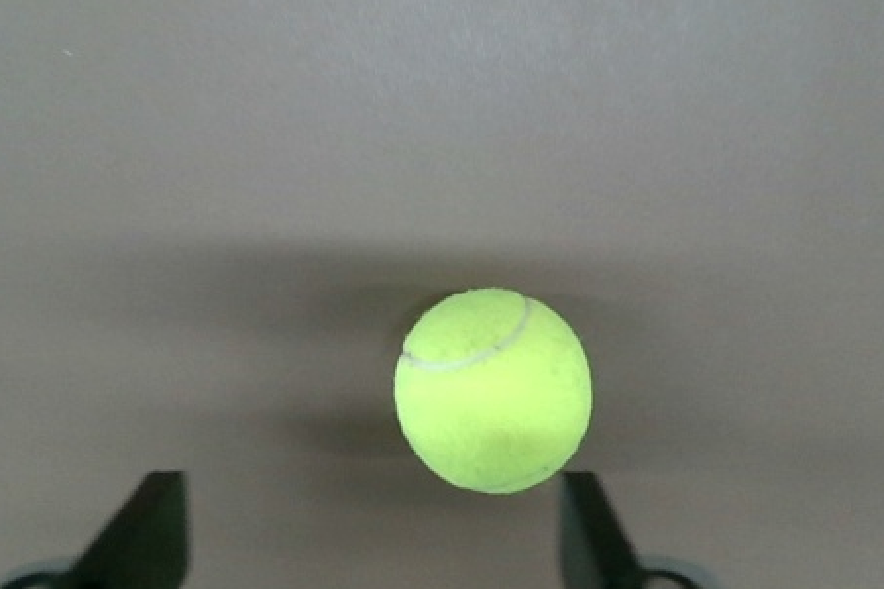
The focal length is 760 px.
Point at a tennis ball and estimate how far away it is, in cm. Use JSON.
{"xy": [490, 381], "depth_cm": 22.2}
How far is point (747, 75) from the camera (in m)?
0.261
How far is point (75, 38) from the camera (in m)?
0.264
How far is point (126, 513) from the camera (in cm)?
13.4
